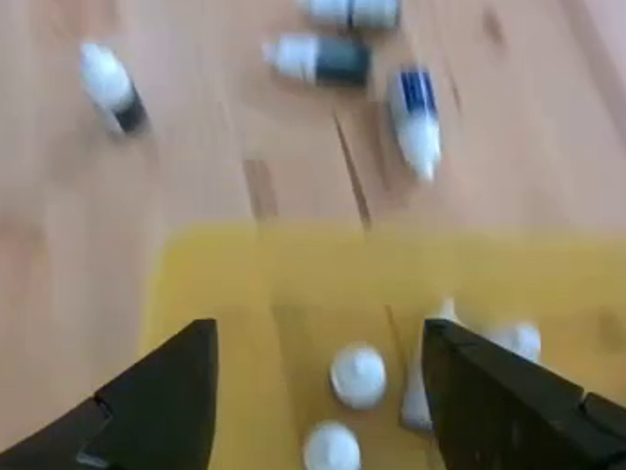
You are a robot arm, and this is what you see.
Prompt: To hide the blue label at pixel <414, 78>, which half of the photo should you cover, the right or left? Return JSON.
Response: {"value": "right"}

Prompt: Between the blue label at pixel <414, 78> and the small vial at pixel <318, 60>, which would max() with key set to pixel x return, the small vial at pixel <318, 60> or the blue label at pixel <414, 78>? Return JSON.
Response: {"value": "the blue label"}

